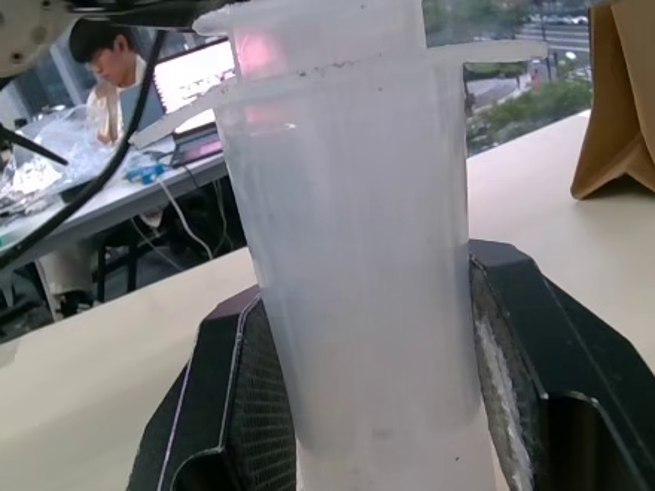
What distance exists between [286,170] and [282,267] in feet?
0.046

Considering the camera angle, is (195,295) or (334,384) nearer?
(334,384)

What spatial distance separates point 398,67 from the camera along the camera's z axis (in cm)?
7.2

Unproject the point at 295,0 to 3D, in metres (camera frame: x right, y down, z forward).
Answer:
(-0.004, -0.029, 0.071)

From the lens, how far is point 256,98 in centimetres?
7.3

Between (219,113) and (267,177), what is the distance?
0.010 meters

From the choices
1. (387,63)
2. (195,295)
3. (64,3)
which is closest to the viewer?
(387,63)

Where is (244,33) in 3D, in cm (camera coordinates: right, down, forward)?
(-1.0, -2.6, 7.3)

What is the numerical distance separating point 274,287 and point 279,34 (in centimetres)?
3.4

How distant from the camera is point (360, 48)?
2.90 inches

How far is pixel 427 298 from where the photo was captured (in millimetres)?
82

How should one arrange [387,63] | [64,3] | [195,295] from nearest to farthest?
1. [387,63]
2. [64,3]
3. [195,295]

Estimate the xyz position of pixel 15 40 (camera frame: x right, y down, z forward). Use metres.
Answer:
(-0.116, -0.076, 0.216)

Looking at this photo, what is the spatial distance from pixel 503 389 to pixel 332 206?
3.2 centimetres

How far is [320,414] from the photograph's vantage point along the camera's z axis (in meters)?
0.088

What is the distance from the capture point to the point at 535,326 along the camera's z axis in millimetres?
68

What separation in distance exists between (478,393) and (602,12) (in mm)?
398

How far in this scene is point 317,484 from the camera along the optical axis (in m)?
0.095

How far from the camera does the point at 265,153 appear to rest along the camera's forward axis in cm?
7.6

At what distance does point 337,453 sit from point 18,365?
465 millimetres

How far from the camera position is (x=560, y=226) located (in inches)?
17.39

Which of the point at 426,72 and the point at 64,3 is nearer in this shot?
the point at 426,72

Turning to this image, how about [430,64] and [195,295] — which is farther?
[195,295]
